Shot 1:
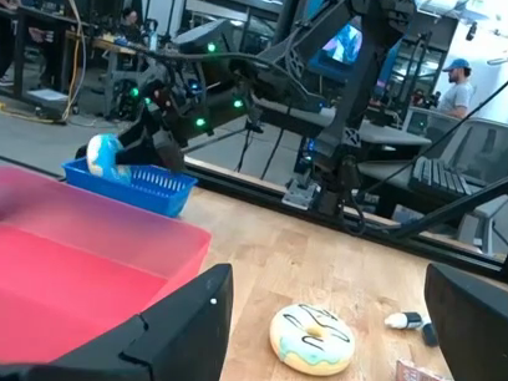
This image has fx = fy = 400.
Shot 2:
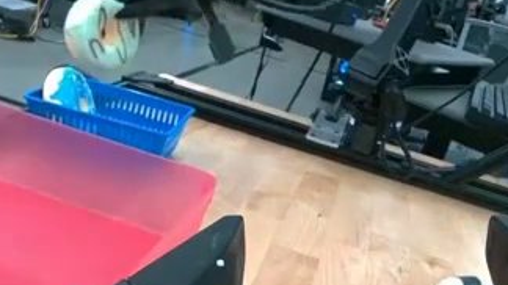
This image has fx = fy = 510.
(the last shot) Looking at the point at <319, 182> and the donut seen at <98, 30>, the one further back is the point at <319, 182>.
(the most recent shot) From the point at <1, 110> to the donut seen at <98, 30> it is 4.7 in.
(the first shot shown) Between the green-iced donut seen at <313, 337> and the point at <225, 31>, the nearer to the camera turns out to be the green-iced donut seen at <313, 337>.
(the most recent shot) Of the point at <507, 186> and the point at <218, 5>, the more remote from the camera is the point at <507, 186>.
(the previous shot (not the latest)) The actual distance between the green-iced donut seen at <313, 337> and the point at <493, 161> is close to 67.6 in.
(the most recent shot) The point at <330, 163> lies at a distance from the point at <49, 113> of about 14.4 in.
